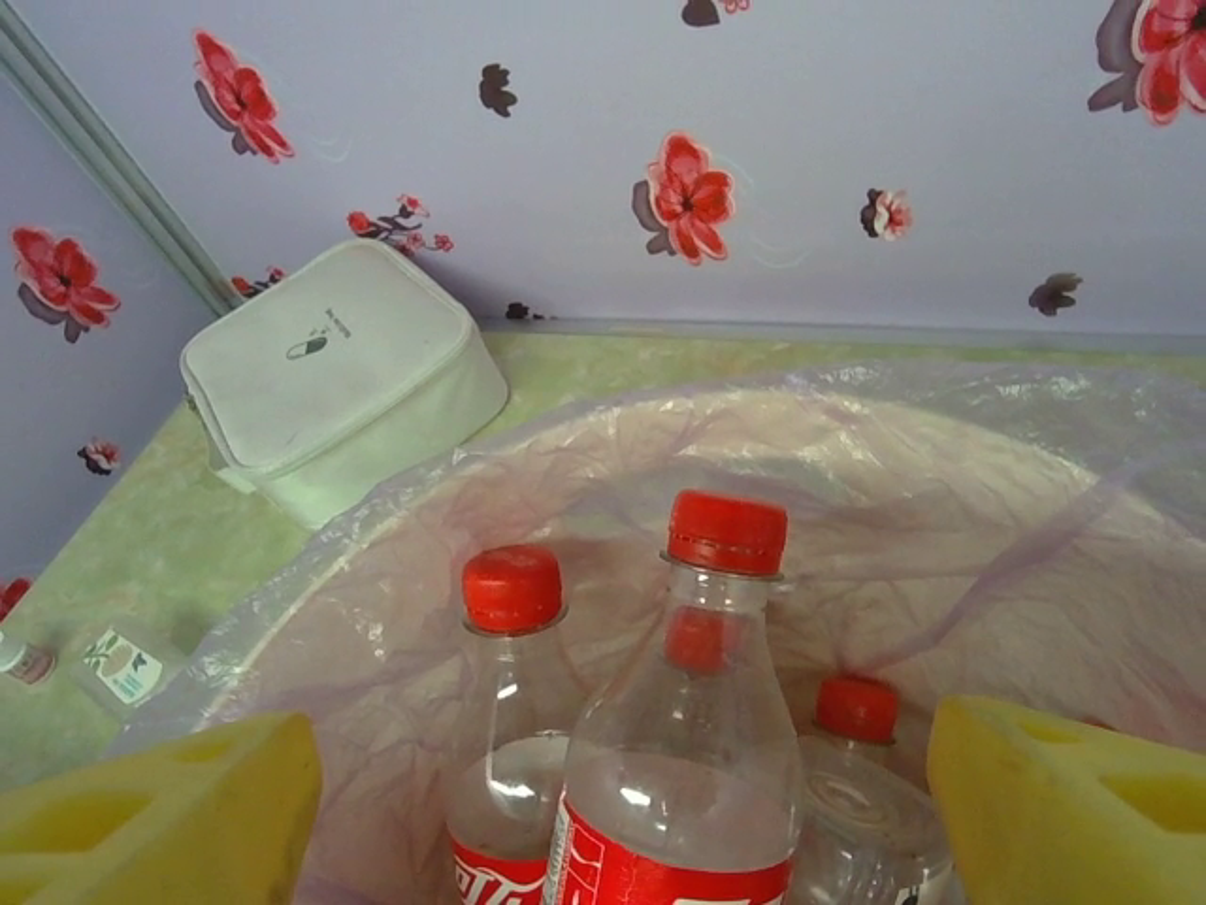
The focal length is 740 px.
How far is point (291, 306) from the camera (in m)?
0.691
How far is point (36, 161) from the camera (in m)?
0.711
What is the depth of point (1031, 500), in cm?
17.5
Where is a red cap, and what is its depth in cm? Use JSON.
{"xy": [735, 536], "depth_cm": 18.7}
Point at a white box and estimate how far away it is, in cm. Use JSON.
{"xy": [353, 372], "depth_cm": 60.7}
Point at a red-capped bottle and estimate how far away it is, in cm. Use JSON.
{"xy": [681, 811], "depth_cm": 16.7}
